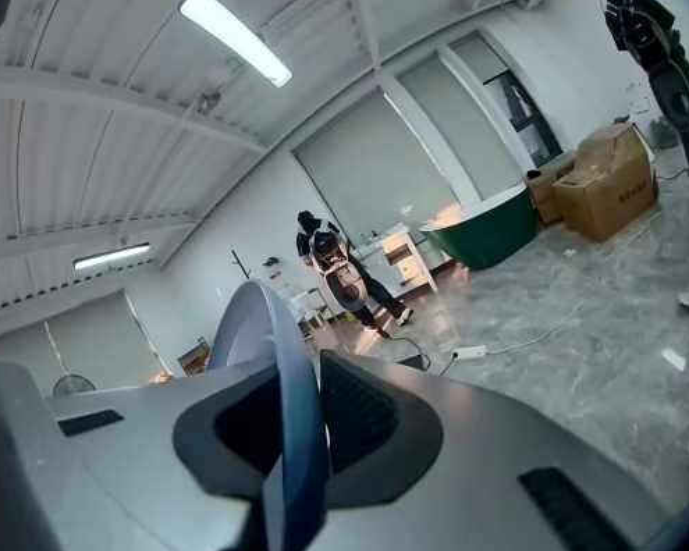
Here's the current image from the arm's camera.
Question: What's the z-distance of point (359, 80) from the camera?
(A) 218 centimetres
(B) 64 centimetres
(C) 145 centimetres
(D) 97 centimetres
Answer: A

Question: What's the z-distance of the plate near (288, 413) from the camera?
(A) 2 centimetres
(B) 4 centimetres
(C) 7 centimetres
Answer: C

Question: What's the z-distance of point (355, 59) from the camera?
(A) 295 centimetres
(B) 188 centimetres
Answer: B

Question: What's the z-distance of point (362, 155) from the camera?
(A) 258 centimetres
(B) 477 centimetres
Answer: A

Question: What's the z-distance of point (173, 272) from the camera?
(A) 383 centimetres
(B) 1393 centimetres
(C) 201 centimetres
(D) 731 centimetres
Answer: A

